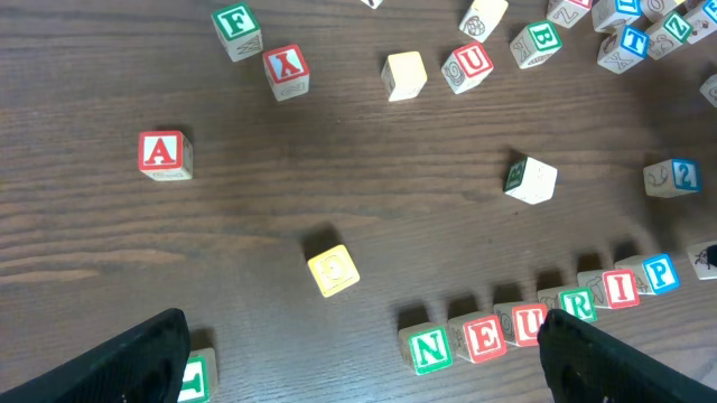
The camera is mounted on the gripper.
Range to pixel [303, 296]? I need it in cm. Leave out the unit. 29.3
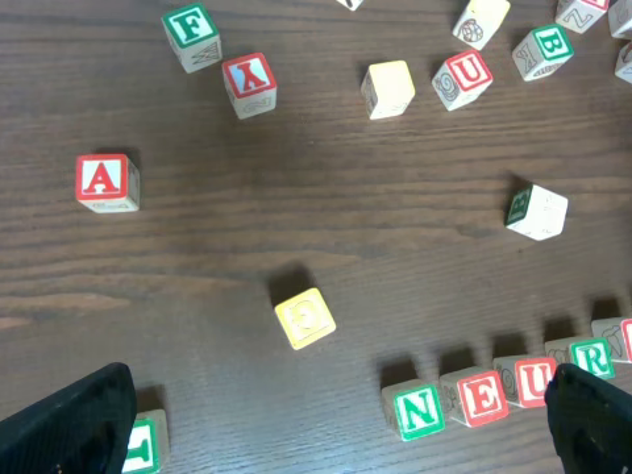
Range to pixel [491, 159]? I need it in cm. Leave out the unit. 34.4
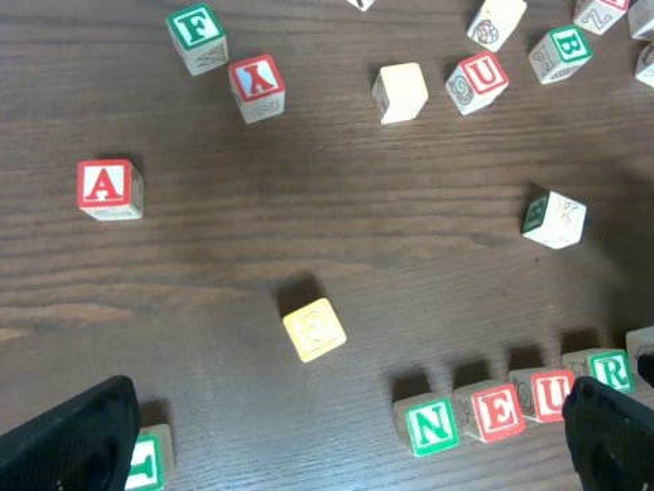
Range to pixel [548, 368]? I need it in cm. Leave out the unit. 31.2
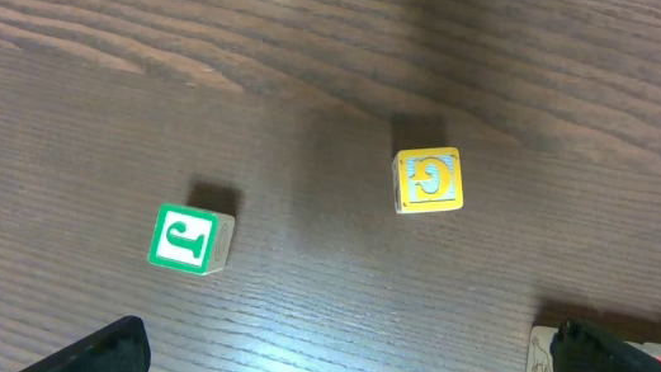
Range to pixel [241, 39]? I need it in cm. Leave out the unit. 24.4
